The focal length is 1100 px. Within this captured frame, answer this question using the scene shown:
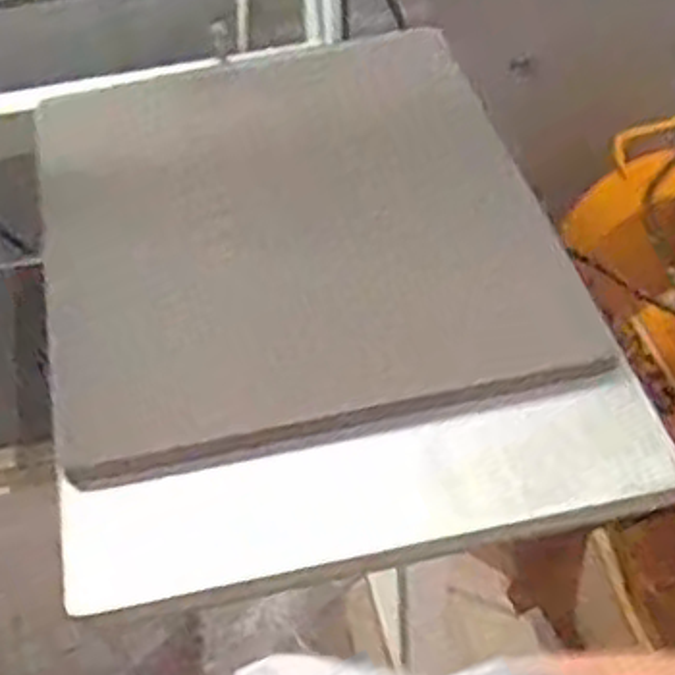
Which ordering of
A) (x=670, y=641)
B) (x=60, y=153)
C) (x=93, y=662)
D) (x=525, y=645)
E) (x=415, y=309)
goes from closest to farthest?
(x=415, y=309) < (x=60, y=153) < (x=93, y=662) < (x=670, y=641) < (x=525, y=645)

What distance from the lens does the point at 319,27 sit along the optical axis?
4.223 feet

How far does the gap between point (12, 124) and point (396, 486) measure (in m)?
0.62

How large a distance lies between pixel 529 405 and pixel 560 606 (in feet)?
3.30

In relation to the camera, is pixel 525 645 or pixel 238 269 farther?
pixel 525 645

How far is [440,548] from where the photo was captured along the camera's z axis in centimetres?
73.9

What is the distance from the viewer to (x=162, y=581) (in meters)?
0.69

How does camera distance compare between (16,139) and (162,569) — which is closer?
(162,569)

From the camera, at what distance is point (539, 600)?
1666mm

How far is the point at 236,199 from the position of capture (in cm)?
90.6

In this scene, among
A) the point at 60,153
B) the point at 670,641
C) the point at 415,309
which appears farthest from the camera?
the point at 670,641

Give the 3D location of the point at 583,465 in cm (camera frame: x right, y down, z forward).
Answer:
(16.1, 8.4, 72.3)

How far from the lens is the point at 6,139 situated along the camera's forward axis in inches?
44.07

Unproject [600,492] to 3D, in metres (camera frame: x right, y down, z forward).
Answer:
(0.171, 0.101, 0.716)

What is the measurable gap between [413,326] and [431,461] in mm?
121

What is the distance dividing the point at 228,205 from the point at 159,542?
12.13 inches

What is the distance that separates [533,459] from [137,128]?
468 mm

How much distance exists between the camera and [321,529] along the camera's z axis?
730 millimetres

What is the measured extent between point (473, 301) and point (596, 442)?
0.16 m

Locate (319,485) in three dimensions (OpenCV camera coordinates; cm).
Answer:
(-1.3, 10.1, 74.5)

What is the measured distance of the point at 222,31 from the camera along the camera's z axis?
1.31 meters

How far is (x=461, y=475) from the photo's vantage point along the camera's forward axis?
0.74 meters

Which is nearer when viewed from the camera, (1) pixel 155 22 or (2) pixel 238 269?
(2) pixel 238 269
